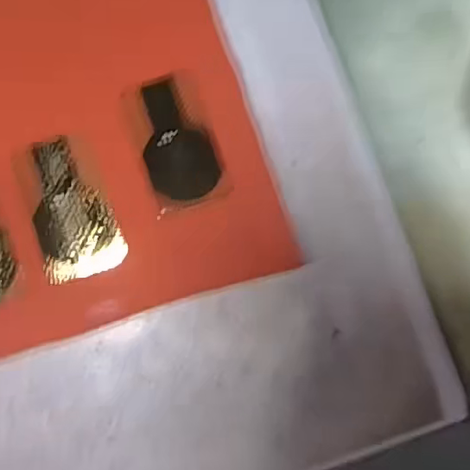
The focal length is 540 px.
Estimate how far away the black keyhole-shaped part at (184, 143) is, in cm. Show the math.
Edge pixels: (152, 81), (195, 200)
Actual size ≈ 8.2 cm
Size in pixels = √((195 - 152)² + (200 - 81)²) = 127 px
Distance from the camera = focal length · actual size / size in pixels = 540 · 8.2 / 127 = 34.9 cm
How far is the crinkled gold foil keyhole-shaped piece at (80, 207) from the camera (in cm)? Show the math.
Edge pixels: (50, 140), (91, 276)
Actual size ≈ 9.0 cm
Size in pixels = √((91 - 50)² + (276 - 140)²) = 142 px
Distance from the camera = focal length · actual size / size in pixels = 540 · 9.0 / 142 = 34.2 cm
